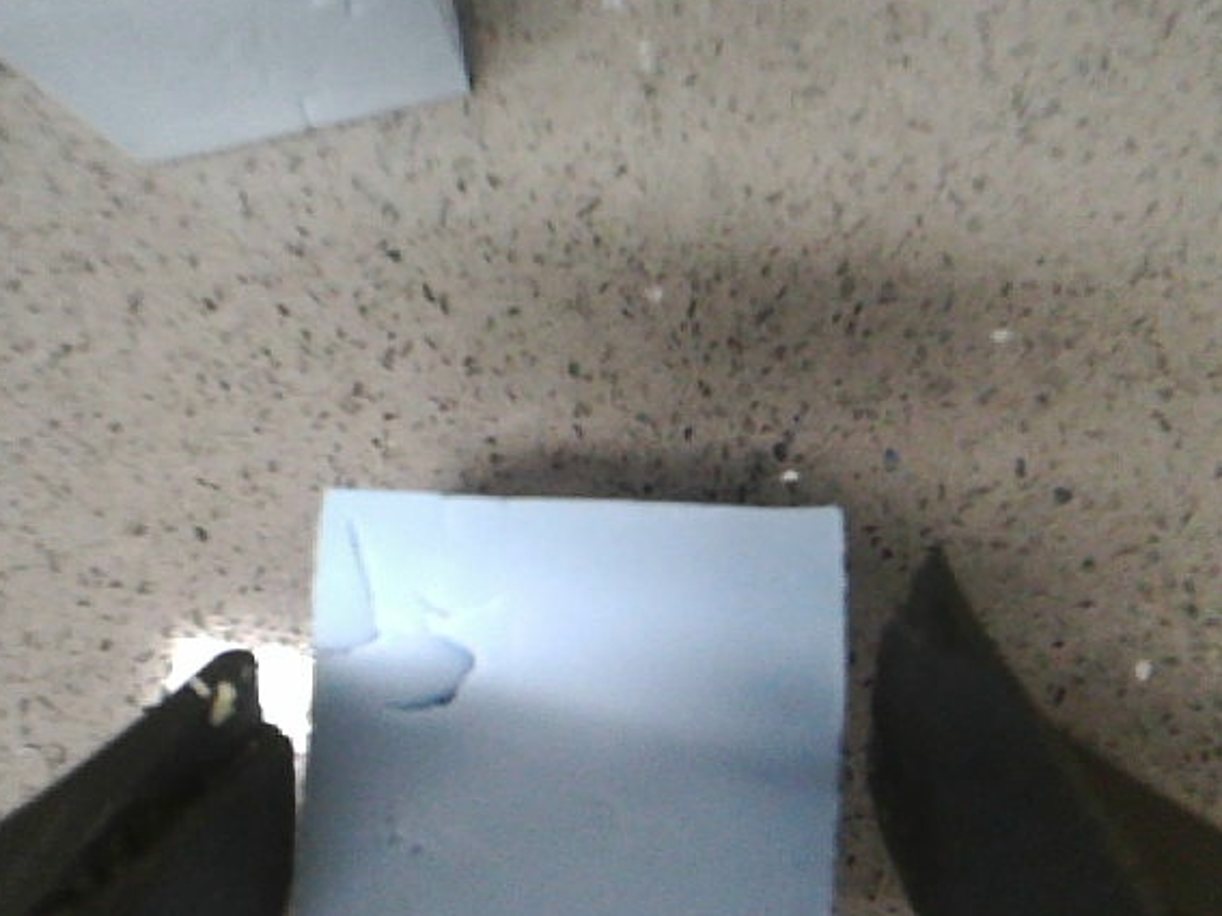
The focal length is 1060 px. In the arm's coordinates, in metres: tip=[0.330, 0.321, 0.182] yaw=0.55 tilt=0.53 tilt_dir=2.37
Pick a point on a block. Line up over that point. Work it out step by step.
Block: at (602, 843)
Going straight down, the gripper lands at: (578, 718)
Error right in the image ≈ 0.003 m
Error up in the image ≈ -0.012 m
Image right, in the arm's axes = (cos(yaw), sin(yaw)) = (cos(0.55), sin(0.55)) = (0.853, 0.523)
Image up, in the arm's axes = (-sin(yaw), cos(yaw)) = (-0.523, 0.853)
Move = error right * image right + error up * image up = 0.003 * (0.853, 0.523) + (-0.012) * (-0.523, 0.853) = (0.009, -0.009) m
Goal = tip + move = (0.330, 0.321) + (0.009, -0.009) = (0.339, 0.312) m
Length of the move = sqrt(0.009^2 + (-0.009)^2) = 0.013 m
Already lined up (within 0.02 m)? 0.013 < 0.02, so yes
